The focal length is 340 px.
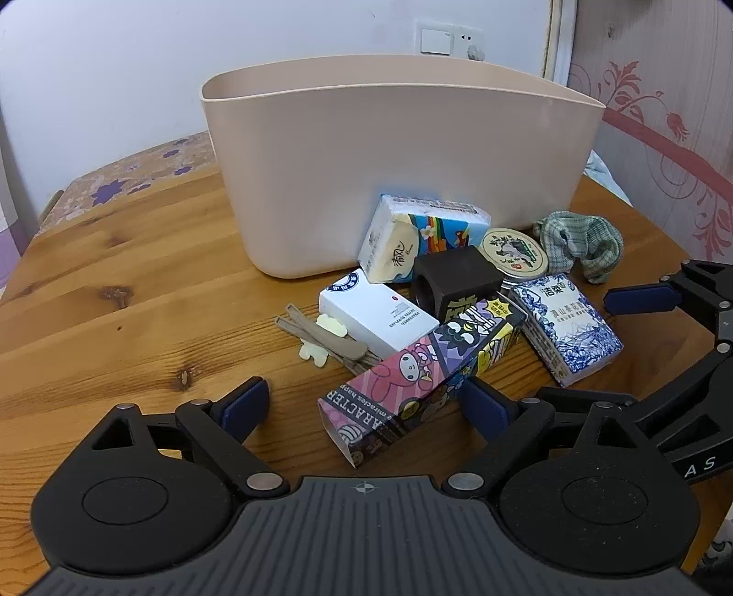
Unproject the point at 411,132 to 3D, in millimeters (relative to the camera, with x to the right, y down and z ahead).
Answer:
(22, -83, 154)

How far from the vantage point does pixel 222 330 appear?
18.8 centimetres

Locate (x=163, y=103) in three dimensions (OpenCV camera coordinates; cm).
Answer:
(-33.8, -33.0, 42.7)

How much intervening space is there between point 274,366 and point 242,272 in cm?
8.4

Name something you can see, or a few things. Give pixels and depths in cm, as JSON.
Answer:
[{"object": "green checked cloth", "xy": [582, 243], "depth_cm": 19.0}, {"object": "cartoon carton", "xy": [412, 381], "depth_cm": 13.9}, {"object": "black cube", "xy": [458, 280], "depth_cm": 17.2}, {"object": "wooden table", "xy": [115, 294], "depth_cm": 21.1}, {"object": "beige bin", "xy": [399, 184], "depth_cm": 17.7}, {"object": "round tin", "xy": [513, 252], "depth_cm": 20.7}]

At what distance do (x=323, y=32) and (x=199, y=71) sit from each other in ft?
0.722

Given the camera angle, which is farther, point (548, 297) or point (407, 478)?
point (548, 297)

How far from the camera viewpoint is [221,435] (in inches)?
3.06

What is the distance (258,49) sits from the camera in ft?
1.428

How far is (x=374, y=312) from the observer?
17.7 centimetres

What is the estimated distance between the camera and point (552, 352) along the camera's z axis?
160 mm

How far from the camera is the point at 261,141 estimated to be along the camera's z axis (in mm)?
140

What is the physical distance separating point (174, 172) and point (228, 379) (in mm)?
336

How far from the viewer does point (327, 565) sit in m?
0.040

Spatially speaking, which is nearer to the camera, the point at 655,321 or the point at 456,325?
the point at 456,325

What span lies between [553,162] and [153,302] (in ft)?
0.974

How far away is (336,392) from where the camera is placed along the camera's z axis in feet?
0.441

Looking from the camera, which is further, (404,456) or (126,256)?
(126,256)
